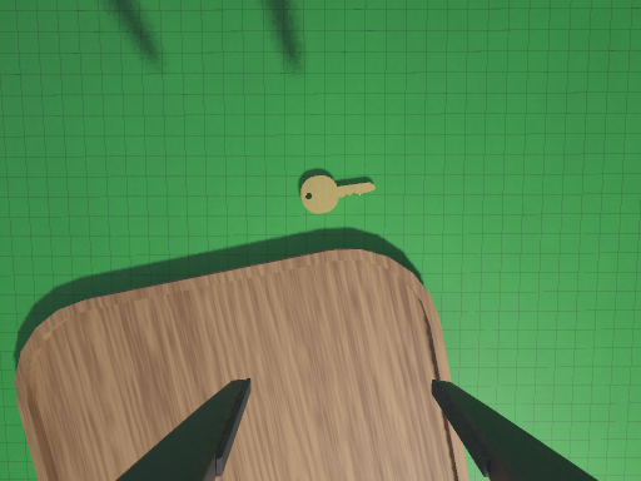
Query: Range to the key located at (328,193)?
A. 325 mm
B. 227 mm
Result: B.
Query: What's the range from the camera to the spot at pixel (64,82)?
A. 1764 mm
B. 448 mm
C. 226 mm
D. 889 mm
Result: C.
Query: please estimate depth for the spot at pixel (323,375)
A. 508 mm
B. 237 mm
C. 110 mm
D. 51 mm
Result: B.
